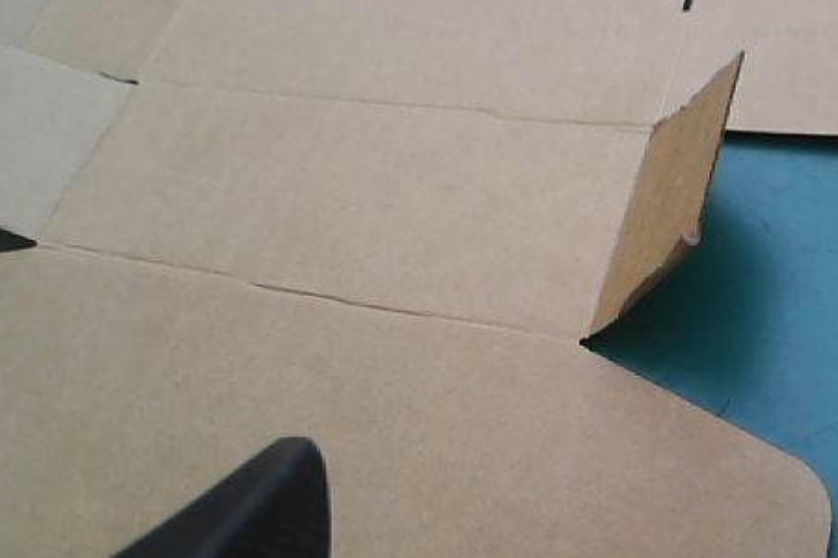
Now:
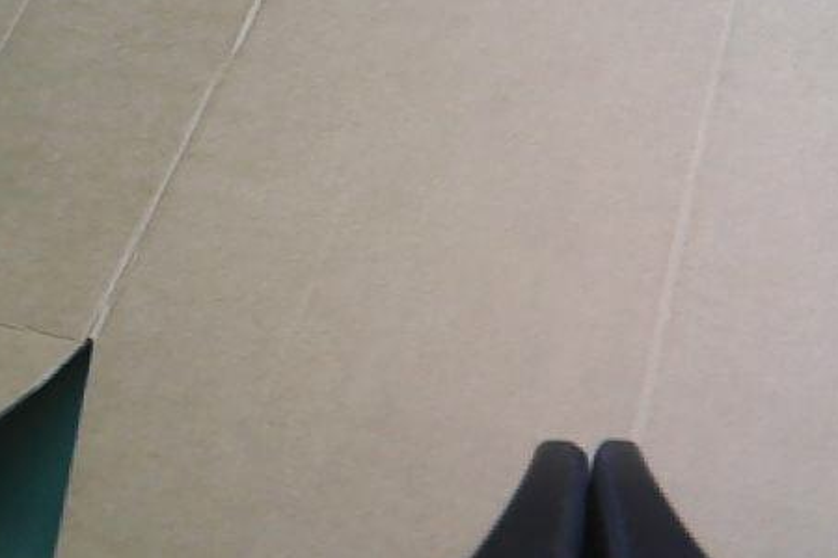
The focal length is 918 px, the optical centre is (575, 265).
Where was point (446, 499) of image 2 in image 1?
out of view
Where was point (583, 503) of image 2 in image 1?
on the gripper
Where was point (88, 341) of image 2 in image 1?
out of view
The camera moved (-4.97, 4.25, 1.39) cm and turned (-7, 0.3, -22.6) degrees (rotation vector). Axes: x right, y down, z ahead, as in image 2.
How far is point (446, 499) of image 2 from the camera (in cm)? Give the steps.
In image 1: out of view, so can't triangulate
Depth by eye ≈ 27.0 cm
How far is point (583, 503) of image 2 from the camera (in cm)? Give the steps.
In image 1: it moves with the camera, so can't triangulate
Depth by eye ≈ 10.0 cm
